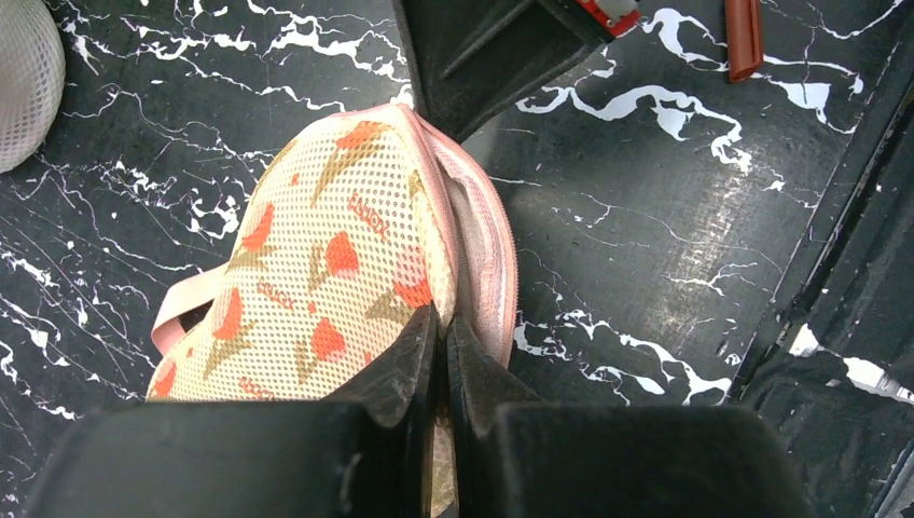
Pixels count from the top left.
<question>Which way must you shift to be aligned with the bag at (375, 231): left or right?</question>
<answer>left</answer>
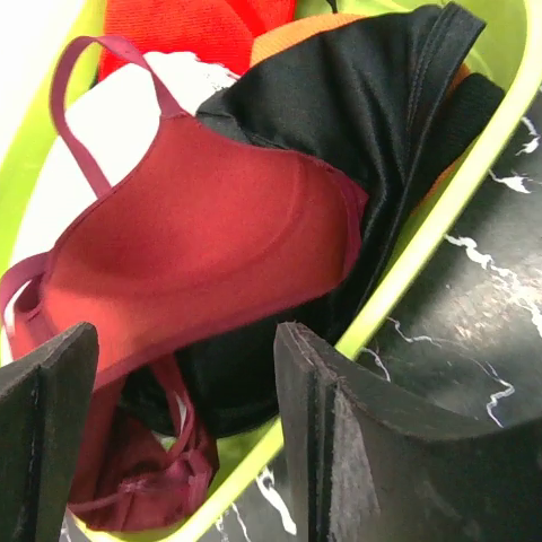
<question>Which way must you shift to be aligned with the black garment at (342, 101): left or right?</question>
<answer>right</answer>
